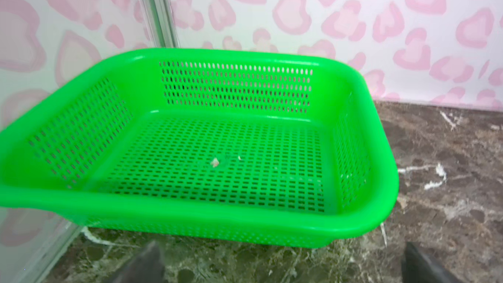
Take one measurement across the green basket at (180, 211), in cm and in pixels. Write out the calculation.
Actual size ≈ 37.3 cm
Edges: (10, 125), (393, 160)
Apparent size = √((393 - 10)² + (160 - 125)²) = 385 px
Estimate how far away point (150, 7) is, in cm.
43.5
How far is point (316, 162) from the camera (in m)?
0.339
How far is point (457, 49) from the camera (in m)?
0.439
